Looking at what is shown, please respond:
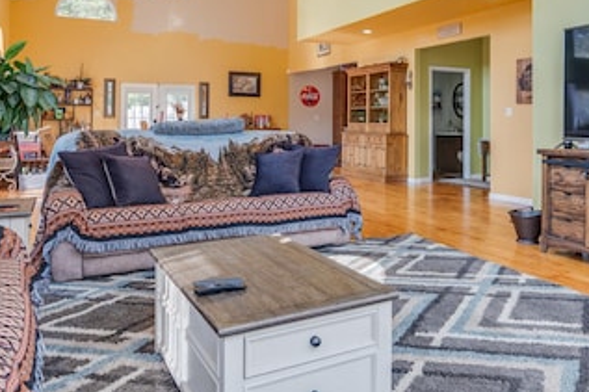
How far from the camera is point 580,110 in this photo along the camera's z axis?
3.72m

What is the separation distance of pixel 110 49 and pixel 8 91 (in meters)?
7.64

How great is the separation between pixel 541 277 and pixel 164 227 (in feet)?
8.05

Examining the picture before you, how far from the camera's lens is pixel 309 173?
4326 millimetres

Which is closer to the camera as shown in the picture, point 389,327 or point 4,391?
point 4,391

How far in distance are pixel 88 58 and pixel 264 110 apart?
11.1ft

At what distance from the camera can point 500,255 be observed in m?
3.94

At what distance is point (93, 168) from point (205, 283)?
222cm

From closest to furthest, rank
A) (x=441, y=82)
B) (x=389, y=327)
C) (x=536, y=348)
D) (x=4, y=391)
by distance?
(x=4, y=391) → (x=389, y=327) → (x=536, y=348) → (x=441, y=82)

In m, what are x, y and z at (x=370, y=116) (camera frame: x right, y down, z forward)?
(1.26, -1.32, 8.77)

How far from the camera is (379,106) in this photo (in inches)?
336

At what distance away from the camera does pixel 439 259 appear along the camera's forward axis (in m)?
3.86

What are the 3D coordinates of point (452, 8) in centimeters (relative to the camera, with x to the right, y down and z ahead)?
(186, -221, 600)

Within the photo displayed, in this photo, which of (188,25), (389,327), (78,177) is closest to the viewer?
(389,327)

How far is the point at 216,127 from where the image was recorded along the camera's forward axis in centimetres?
466

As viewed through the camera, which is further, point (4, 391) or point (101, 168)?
point (101, 168)

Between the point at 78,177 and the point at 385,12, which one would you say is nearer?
the point at 78,177

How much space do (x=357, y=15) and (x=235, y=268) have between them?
5544 mm

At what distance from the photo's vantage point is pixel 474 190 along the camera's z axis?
7.10m

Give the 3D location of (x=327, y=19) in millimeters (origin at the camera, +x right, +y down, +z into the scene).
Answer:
(499, -2630, 7842)

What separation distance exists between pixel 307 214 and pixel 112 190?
1336 mm

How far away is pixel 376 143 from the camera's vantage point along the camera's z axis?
8525 millimetres

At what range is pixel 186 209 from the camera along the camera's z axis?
3.89 metres
